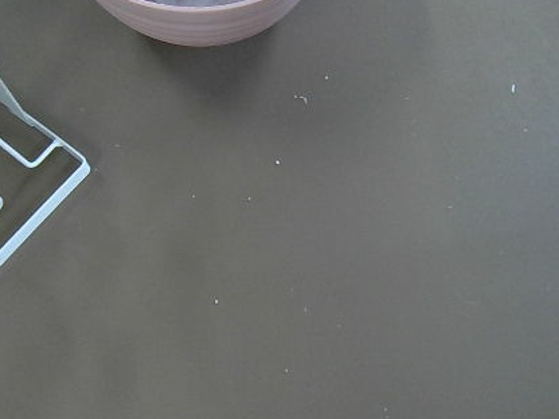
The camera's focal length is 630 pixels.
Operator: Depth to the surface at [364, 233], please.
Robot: It's 44.3 cm away.
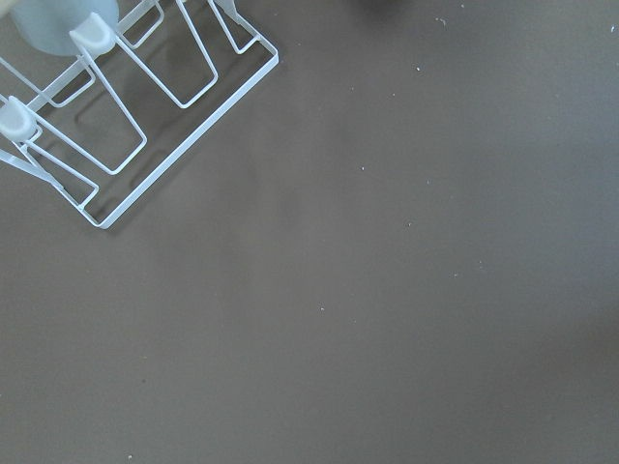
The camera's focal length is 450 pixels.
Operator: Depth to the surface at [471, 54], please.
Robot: It's 42.9 cm away.
